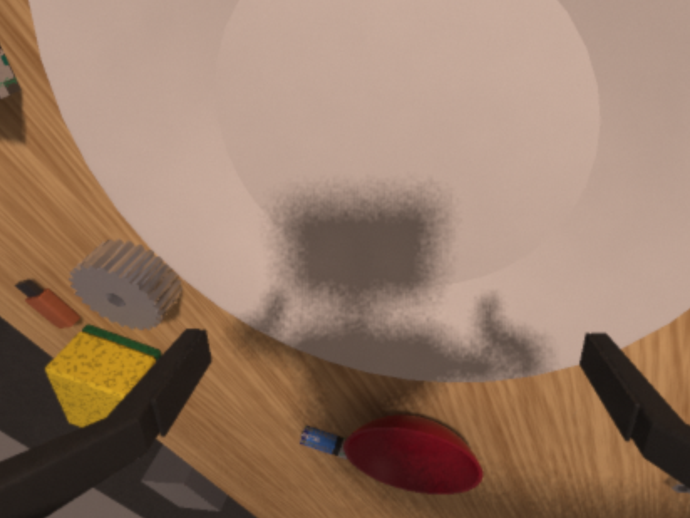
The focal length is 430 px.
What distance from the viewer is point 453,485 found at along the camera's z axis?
0.325m

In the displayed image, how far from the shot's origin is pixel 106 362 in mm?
327

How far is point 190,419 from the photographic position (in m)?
0.421

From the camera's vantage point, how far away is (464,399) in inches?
10.97

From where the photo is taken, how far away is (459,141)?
15.6 centimetres

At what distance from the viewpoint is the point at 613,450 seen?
27.1 cm

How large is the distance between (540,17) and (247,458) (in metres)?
0.453

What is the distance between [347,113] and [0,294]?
1.055 feet

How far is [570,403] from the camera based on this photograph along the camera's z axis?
250 mm

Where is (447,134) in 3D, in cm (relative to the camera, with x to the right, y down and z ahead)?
(4.0, -4.7, 15.5)

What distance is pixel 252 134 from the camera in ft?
0.597

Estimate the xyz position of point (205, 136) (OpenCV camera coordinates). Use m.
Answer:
(-0.057, -0.053, 0.187)
